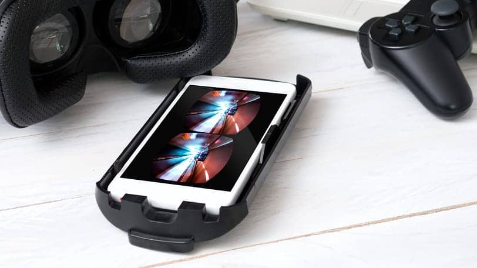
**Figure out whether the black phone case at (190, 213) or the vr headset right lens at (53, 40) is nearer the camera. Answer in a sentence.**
The black phone case is closer to the camera.

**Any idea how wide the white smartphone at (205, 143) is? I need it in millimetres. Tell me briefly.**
Maybe 75 mm.

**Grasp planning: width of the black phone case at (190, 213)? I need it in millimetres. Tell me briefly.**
Best guess: 84 mm.

